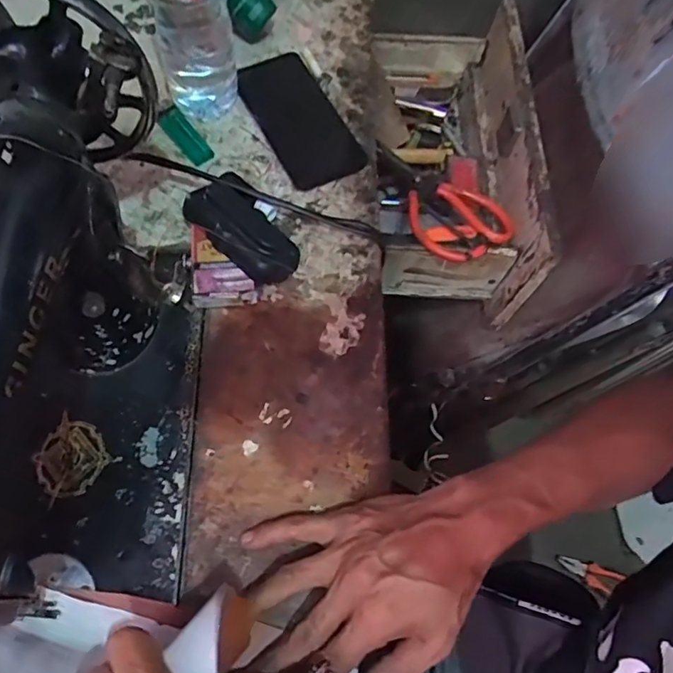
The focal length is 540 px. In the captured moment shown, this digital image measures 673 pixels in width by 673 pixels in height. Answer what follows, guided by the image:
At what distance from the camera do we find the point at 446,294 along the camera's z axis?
640mm

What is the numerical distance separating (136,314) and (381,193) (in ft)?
1.182

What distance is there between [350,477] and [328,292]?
0.525ft

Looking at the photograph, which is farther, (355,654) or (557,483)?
(557,483)

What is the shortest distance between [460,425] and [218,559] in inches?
30.45

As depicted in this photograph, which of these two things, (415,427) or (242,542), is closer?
(242,542)

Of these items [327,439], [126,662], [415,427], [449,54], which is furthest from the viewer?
[415,427]

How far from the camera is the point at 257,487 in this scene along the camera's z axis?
389 mm

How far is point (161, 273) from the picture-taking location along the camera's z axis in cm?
46.2

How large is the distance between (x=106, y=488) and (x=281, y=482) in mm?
130

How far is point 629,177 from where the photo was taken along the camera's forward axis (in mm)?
467

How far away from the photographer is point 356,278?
0.477 metres

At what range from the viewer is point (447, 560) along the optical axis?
33.2 centimetres

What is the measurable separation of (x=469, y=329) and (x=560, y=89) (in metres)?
0.366

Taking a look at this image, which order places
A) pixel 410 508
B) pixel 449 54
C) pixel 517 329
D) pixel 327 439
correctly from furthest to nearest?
pixel 449 54 → pixel 517 329 → pixel 327 439 → pixel 410 508

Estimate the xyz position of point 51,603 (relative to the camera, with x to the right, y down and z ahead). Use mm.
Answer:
(-195, 182, 338)

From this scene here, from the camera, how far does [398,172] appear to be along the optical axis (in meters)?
0.635

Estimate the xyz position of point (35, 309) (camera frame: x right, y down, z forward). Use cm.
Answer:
(-15.8, -1.4, 27.3)

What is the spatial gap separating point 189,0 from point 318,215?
188mm

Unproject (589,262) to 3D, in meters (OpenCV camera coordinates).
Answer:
(0.253, -0.073, 0.574)

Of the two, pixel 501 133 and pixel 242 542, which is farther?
pixel 501 133

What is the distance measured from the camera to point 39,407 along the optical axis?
0.402 meters

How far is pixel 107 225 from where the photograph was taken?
34.2 cm
